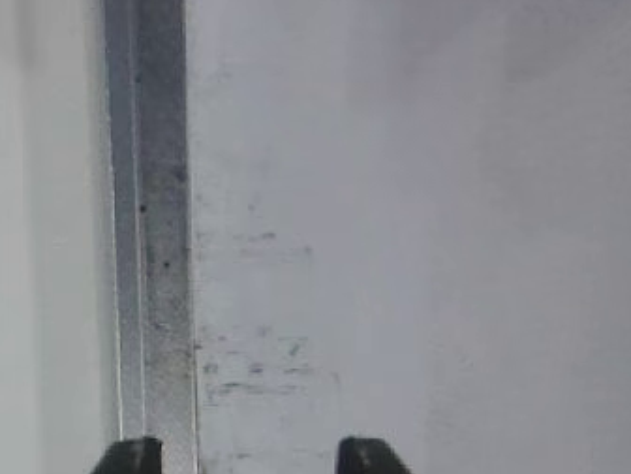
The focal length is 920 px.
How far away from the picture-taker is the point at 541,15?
8.09 inches

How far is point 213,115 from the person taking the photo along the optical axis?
0.188 meters

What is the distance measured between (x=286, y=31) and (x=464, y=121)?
0.043 m

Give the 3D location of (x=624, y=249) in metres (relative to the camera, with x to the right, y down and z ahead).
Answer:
(0.069, 0.003, 0.217)

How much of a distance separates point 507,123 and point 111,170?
0.086m

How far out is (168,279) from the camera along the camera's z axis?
189 millimetres

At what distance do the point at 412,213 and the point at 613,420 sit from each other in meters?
0.070

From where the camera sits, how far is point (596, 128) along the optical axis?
8.33 inches

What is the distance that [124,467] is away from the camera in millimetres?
103

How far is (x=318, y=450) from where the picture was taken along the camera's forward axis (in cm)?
20.2

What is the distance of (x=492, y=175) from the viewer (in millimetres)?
206

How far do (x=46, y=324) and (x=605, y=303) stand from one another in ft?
0.409

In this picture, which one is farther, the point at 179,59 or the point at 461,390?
the point at 461,390

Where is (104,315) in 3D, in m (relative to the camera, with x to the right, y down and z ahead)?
(-0.043, 0.016, 0.187)

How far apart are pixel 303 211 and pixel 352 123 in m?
0.021

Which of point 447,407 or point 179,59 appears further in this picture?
point 447,407

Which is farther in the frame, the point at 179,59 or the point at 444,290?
the point at 444,290

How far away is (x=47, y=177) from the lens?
7.15 inches

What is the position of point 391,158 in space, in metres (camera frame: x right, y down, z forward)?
(0.016, -0.017, 0.199)

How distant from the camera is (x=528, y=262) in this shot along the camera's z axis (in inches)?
8.29
